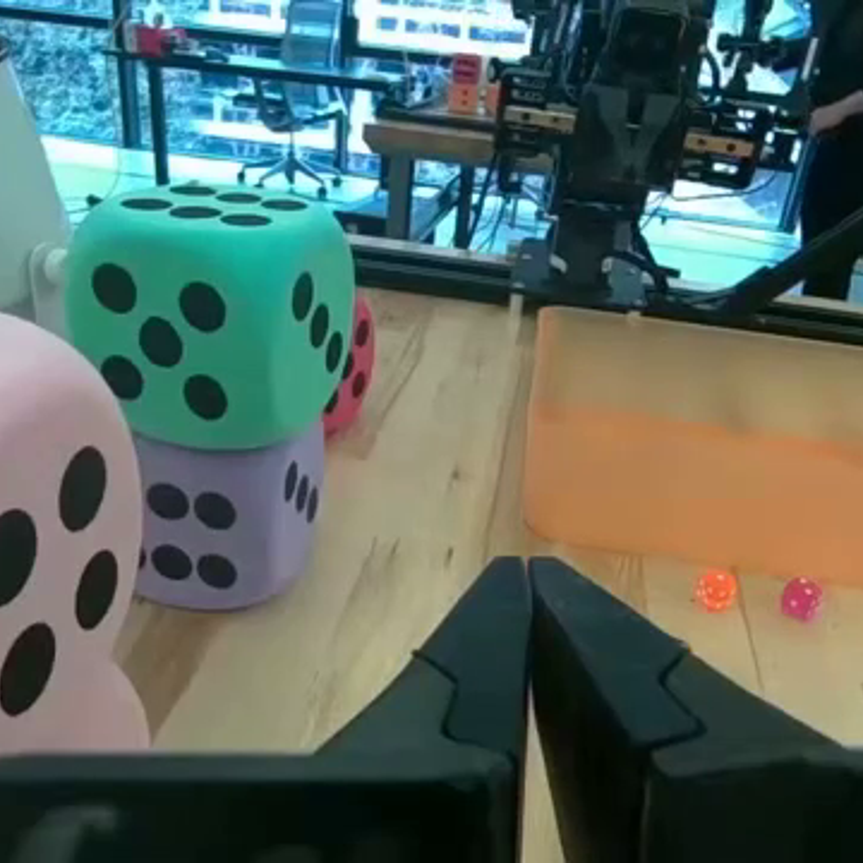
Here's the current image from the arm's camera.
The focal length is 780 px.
Distance between end-effector fingertips and the small dice at pixel (801, 590) (centimetres)? Return JSON. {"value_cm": 29.4}
Which gripper-frame move puts the fingers right at the teal cube (centimetres)? Return JSON. Positive means left and up and forward. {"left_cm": 9.1, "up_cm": 2.0, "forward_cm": 15.2}
